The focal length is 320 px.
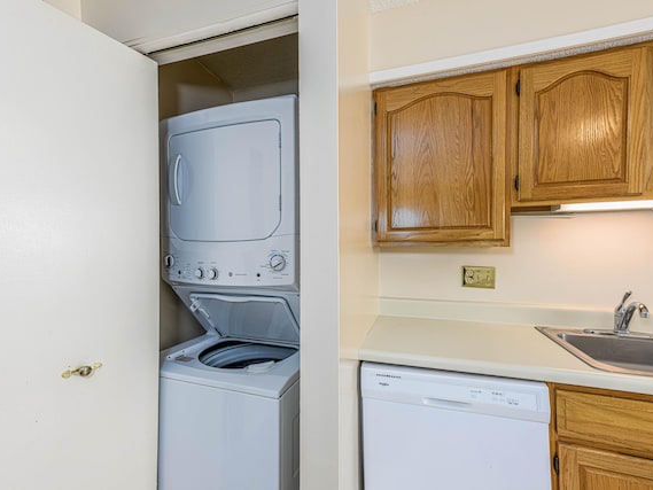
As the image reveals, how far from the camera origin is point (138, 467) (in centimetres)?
133

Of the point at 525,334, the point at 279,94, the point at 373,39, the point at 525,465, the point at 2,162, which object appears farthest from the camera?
the point at 279,94

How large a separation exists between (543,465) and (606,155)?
1201 mm

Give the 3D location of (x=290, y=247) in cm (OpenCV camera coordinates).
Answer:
(-14, 1, 133)

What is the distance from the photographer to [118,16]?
1355 millimetres

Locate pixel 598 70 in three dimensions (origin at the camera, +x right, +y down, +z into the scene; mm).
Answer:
(1113, -713, 1286)

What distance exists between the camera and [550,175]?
136 centimetres

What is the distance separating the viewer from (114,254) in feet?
3.97

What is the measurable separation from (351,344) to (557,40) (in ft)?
4.97

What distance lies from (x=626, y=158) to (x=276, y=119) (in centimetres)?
142

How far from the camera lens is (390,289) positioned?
1931mm

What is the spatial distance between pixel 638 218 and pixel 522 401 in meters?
1.09

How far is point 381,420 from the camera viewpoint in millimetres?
1275

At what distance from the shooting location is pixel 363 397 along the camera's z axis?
130 centimetres

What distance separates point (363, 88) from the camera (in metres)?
1.51

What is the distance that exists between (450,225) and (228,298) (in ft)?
3.70

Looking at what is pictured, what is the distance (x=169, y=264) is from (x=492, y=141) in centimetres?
163

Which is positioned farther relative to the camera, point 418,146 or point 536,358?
point 418,146

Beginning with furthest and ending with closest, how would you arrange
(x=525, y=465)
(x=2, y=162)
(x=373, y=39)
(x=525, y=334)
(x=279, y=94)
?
(x=279, y=94)
(x=373, y=39)
(x=525, y=334)
(x=525, y=465)
(x=2, y=162)

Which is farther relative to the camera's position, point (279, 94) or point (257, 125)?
point (279, 94)

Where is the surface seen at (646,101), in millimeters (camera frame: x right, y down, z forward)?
(1250, -560, 1220)

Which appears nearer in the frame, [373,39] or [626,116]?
[626,116]

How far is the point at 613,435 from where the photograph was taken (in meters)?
1.03
